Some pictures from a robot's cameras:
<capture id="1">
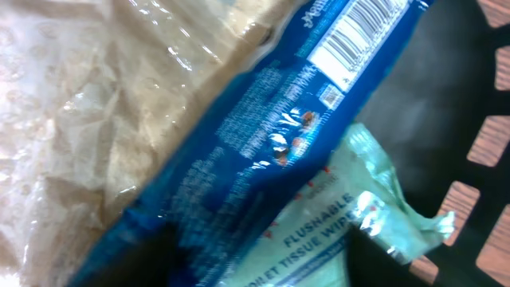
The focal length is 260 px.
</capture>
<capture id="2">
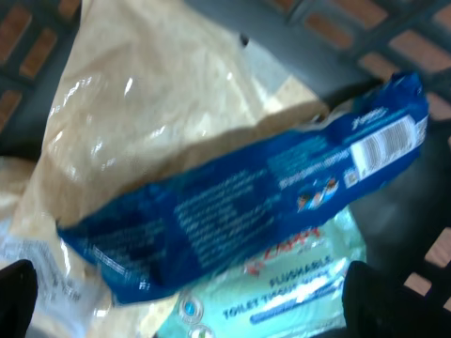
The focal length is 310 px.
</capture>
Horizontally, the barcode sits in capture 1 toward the right.
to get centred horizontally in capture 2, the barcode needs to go left.
